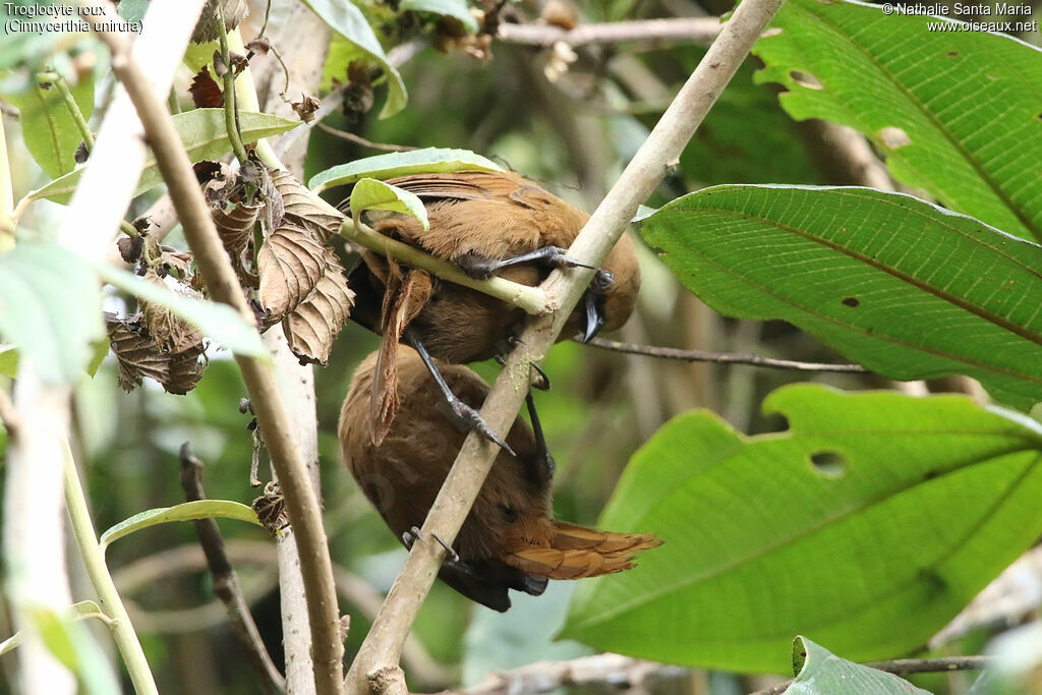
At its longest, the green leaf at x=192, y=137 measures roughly 0.072 m.
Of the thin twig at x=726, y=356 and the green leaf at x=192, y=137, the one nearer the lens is the green leaf.
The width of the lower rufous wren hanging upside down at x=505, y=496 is 0.061 m.
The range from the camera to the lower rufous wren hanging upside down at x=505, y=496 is 0.528 m.
